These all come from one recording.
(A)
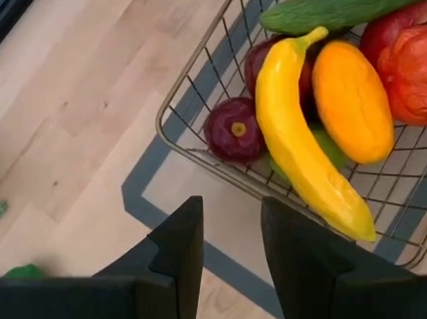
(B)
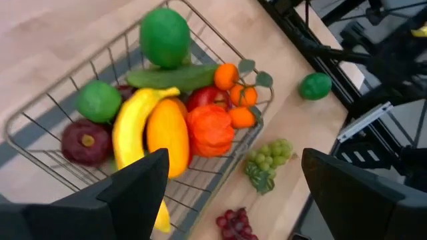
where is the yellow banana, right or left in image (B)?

Left.

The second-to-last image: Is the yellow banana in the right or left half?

Right.

